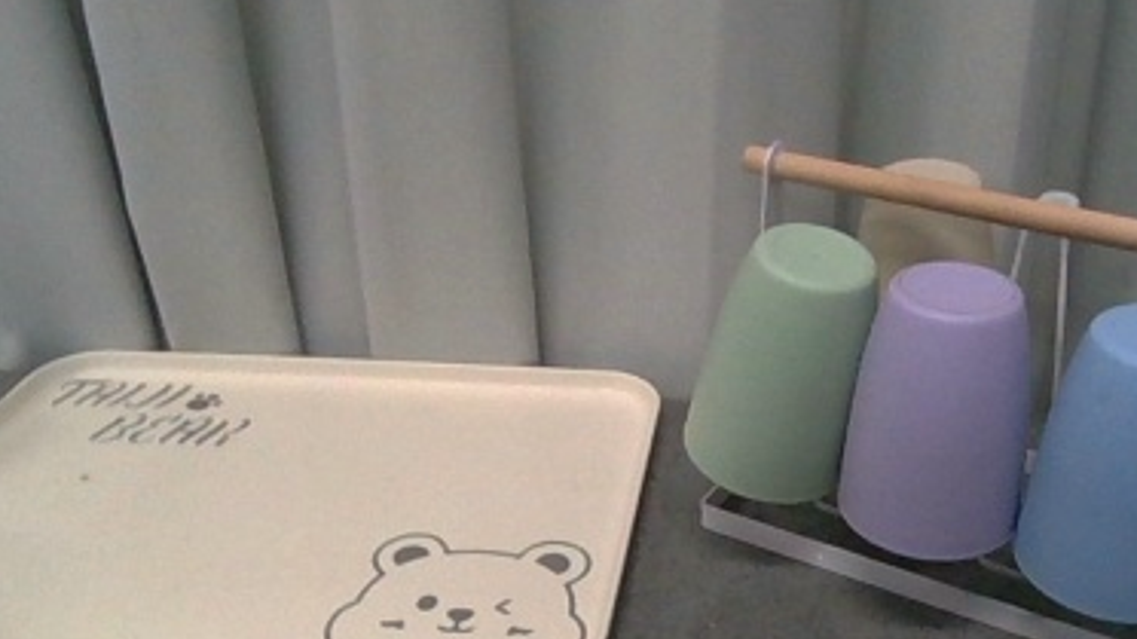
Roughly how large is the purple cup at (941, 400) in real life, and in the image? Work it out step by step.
True span ~ 12.1 cm
Endpoints: (919, 559), (961, 265)
Span in the image = sqrt((961 - 919)**2 + (559 - 265)**2) = 297 px
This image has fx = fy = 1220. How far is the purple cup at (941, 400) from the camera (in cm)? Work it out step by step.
Distance = focal length * true span / span in the image = 1220 * 12.1 / 297 = 49.7 cm
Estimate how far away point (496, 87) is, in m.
0.64
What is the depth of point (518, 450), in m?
0.67
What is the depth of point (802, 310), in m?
0.49
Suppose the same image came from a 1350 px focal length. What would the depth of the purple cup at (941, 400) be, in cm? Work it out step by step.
Distance = focal length * true span / span in the image = 1350 * 12.1 / 297 = 55.0 cm
